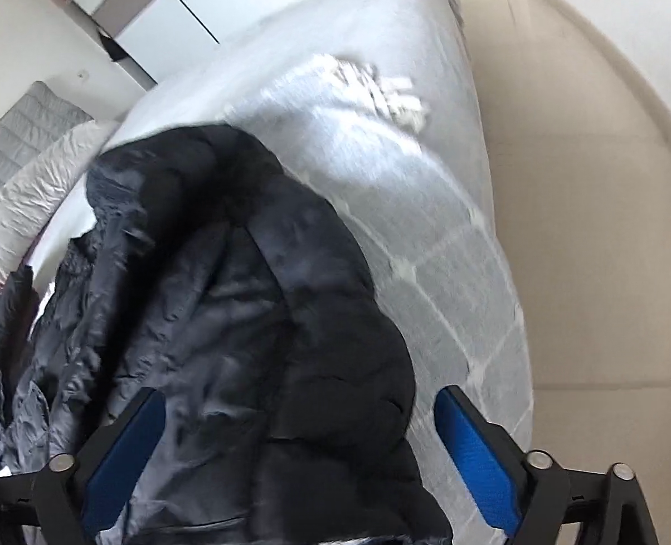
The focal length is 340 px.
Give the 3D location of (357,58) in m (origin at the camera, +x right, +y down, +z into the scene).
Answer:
(0.035, -0.281, 0.390)

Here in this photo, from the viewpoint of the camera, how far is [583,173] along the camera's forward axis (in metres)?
0.673

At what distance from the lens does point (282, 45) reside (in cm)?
62.6

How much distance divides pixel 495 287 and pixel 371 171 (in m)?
0.121

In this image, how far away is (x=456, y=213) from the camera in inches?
8.76

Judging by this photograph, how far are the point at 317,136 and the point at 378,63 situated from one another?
0.509 ft

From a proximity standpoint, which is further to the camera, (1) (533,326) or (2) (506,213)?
(2) (506,213)

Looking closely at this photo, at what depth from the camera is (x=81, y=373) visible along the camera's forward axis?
0.199 meters

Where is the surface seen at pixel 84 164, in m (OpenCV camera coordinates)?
(-1.139, -0.526, 1.223)

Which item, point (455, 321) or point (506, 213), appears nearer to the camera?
point (455, 321)

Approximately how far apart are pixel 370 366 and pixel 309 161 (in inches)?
7.98

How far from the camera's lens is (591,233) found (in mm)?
601

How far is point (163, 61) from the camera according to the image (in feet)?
6.264

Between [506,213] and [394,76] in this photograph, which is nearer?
[394,76]

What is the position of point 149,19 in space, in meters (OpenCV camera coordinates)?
(-1.168, -1.717, 1.573)

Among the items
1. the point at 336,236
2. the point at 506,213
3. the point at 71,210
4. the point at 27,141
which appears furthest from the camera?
the point at 27,141

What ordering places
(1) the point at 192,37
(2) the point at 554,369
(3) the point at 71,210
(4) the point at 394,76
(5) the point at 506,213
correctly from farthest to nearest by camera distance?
(1) the point at 192,37 → (3) the point at 71,210 → (5) the point at 506,213 → (2) the point at 554,369 → (4) the point at 394,76

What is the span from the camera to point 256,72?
592 mm

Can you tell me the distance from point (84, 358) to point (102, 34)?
2.762 m

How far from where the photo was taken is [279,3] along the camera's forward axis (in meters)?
1.521

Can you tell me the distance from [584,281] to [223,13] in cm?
221.8

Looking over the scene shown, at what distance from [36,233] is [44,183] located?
9.16 inches

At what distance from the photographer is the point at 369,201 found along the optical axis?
0.762 feet
